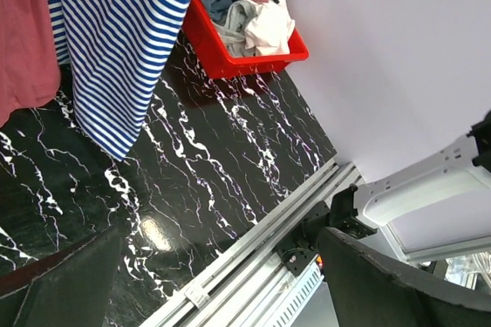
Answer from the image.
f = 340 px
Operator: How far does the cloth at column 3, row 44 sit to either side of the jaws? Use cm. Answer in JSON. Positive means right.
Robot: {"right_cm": -24.2}
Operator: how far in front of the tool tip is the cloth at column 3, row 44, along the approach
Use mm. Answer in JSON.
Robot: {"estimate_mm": 271}
